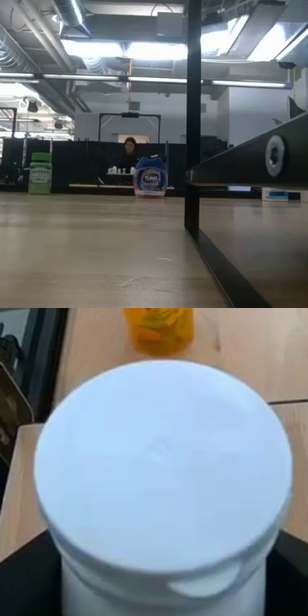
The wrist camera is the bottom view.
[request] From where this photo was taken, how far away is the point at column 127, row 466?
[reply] ~7.1 cm
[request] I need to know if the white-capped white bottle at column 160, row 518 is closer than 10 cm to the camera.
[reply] yes
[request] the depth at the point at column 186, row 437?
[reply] ~7.4 cm
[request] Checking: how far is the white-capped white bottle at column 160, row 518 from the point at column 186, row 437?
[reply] ~1.5 cm
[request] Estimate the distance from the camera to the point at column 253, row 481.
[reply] ~7.0 cm
